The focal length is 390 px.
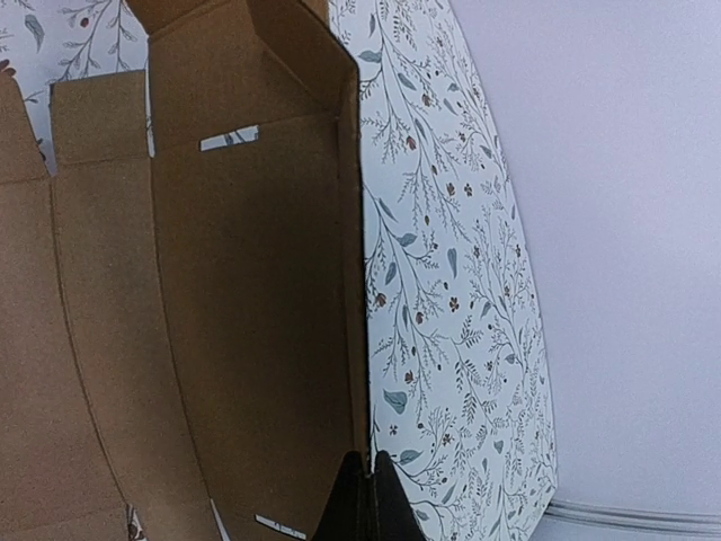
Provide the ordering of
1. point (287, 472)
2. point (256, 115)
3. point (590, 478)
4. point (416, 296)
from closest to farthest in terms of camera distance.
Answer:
point (256, 115)
point (287, 472)
point (416, 296)
point (590, 478)

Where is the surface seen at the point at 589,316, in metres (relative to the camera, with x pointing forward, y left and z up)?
(0.514, -0.347, -0.073)

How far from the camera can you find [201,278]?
14.6cm

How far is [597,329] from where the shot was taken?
1.671 feet

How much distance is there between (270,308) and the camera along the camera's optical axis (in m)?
0.133

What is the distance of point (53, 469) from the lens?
0.123 meters

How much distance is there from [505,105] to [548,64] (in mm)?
92

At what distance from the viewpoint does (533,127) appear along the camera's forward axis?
495 mm

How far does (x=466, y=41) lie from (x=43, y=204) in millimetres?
589

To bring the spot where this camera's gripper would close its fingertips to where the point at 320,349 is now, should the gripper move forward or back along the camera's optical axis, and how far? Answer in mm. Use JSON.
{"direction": "forward", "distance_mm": 32}

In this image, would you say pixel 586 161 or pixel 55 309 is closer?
pixel 55 309

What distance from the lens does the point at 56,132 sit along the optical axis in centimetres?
11.9

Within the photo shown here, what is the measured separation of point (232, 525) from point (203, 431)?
6.7 centimetres

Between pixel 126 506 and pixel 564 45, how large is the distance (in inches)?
25.63

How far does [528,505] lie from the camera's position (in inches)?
20.32

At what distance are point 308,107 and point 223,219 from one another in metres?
0.052

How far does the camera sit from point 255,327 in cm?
13.7

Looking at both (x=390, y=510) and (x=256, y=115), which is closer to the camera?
(x=390, y=510)

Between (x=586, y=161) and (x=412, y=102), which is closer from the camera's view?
(x=412, y=102)

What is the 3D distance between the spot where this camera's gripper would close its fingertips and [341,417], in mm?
33

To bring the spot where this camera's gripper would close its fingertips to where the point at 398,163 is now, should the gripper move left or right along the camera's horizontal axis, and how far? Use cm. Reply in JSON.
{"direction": "right", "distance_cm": 3.3}

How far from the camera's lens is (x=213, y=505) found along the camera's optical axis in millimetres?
179

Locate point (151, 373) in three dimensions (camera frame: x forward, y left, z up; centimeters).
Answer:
(15.9, 10.0, -5.0)

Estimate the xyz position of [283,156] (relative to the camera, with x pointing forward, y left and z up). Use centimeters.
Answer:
(12.2, 2.6, 3.7)

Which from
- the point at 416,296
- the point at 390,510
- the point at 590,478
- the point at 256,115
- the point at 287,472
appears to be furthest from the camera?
the point at 590,478

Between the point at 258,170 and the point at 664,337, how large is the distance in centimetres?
58.4

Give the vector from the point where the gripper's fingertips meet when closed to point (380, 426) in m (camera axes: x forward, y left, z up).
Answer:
(0.212, -0.014, -0.081)
